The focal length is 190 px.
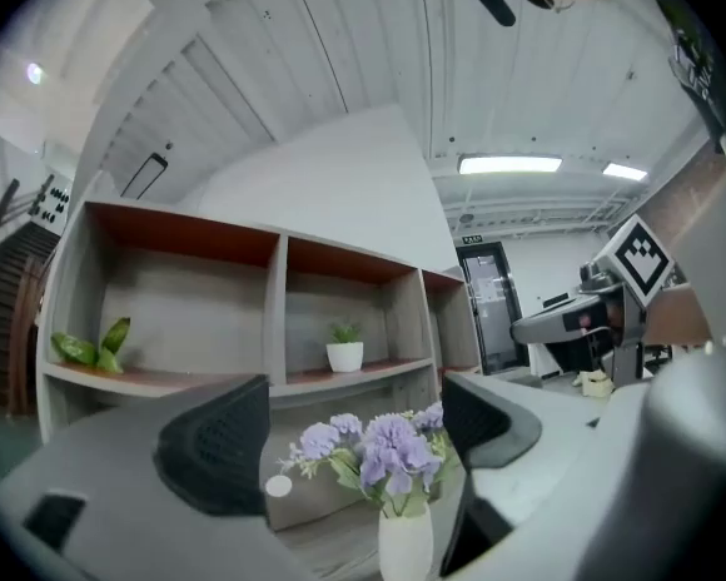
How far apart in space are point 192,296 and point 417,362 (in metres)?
0.435

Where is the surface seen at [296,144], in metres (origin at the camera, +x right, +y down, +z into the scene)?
(-0.518, -1.152, 1.207)

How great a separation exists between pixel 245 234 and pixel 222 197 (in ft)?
5.225

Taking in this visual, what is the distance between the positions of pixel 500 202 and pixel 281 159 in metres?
2.838

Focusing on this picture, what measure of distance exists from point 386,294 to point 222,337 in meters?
0.394

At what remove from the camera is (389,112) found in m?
1.108

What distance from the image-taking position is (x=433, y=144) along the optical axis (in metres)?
1.593

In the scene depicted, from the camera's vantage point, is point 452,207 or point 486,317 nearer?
point 452,207

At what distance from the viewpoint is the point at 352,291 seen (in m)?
0.470

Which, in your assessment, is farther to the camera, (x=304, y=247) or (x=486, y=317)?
(x=486, y=317)

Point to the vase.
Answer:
(404,551)

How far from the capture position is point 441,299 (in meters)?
0.646

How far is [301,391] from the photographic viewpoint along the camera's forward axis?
214 millimetres

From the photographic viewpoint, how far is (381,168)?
0.923 metres

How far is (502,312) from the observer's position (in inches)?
117.46

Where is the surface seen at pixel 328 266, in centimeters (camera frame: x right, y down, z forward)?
(-7.0, -5.0, 37.9)

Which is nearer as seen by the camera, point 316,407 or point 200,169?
point 316,407

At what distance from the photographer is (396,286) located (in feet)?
1.591
